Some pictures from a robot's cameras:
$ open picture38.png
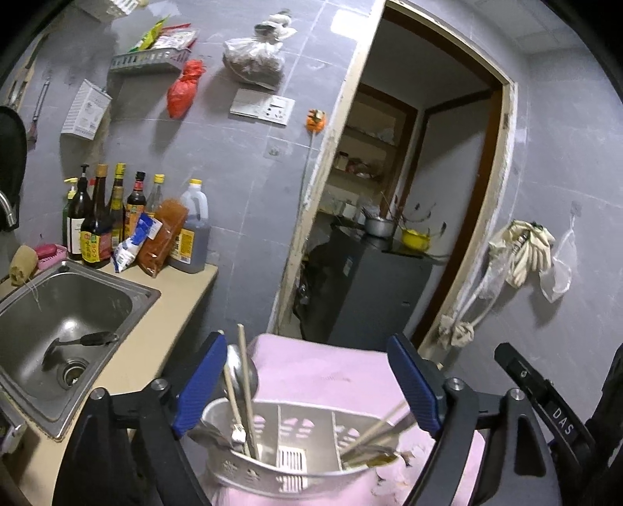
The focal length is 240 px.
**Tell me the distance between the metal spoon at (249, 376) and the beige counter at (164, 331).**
About 28.4 cm.

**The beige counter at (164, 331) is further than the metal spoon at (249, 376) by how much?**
Around 18.3 cm, I think.

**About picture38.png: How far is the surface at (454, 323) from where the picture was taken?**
78.2 cm.

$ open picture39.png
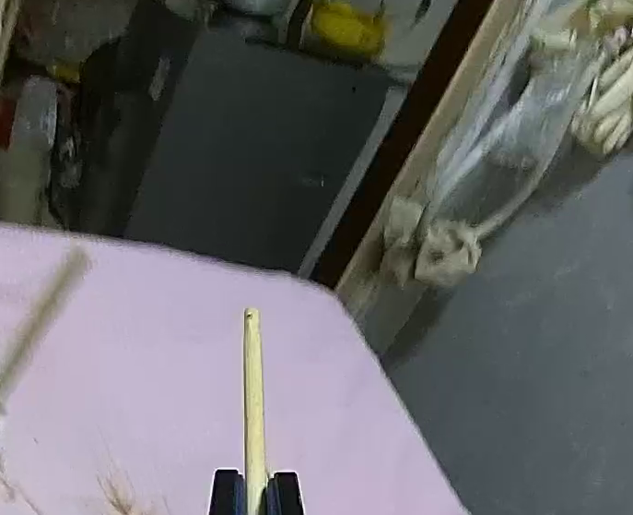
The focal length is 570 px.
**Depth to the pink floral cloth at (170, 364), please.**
37.3 cm, roughly.

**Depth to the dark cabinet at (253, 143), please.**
Estimated at 120.9 cm.

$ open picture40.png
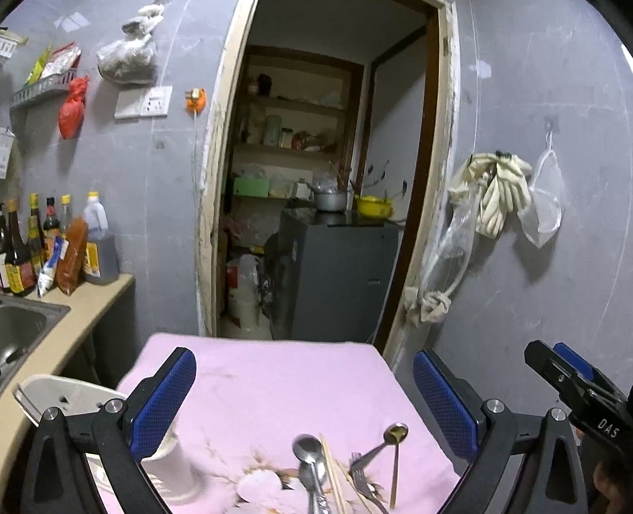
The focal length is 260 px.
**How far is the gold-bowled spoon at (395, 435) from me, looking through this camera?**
Approximately 31.0 cm.

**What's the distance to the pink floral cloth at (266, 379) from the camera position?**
Roughly 38.8 cm from the viewpoint.

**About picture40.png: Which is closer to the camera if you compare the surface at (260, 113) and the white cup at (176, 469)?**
The nearer one is the white cup at (176, 469).

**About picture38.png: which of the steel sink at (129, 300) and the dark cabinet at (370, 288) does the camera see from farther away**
That's the dark cabinet.

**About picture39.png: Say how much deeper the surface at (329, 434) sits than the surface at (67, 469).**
Roughly 13.4 cm farther from the camera.

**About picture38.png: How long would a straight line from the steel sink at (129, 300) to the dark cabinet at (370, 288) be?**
I get 108.1 cm.

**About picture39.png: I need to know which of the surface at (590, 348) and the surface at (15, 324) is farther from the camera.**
I'd go with the surface at (590, 348).

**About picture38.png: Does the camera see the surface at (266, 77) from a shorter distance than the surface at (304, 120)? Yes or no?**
Yes.

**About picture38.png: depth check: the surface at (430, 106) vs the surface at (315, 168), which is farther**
Probably the surface at (430, 106).

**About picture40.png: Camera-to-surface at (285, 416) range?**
That's 32.6 cm.

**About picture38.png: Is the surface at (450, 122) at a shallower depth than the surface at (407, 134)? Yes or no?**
Yes.

